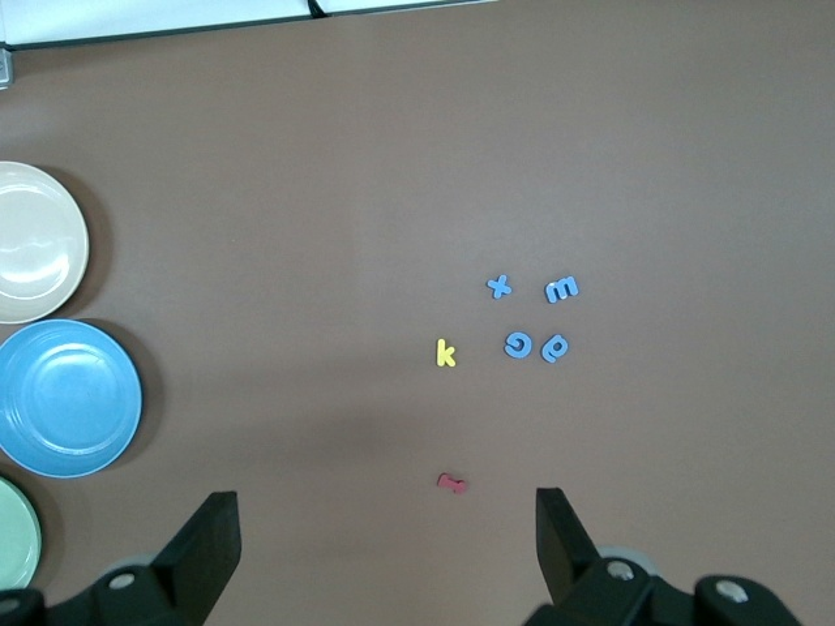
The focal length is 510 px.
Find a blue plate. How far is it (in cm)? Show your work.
Location: (65, 398)
Edges: (71, 320), (71, 477)
Apparent span = 477 − 320 = 157 px
True span ≈ 19.9 cm
Depth = focal length × true span / apparent span = 510 × 19.9 / 157 = 64.6 cm
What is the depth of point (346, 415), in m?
0.635
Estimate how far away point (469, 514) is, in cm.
63.6
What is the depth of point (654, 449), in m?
0.624
